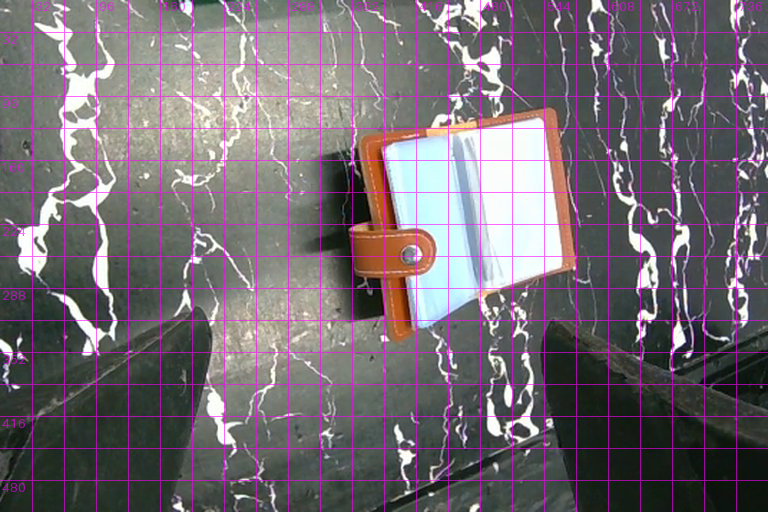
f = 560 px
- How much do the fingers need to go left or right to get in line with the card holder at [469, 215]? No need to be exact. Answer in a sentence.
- In the left-right direction, the card holder at [469, 215] is displaced from the claw by 5 cm right.
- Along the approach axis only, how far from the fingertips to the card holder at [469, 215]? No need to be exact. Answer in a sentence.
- The card holder at [469, 215] lies ahead of the gripper tips, along the gripper axis, by 14 cm.
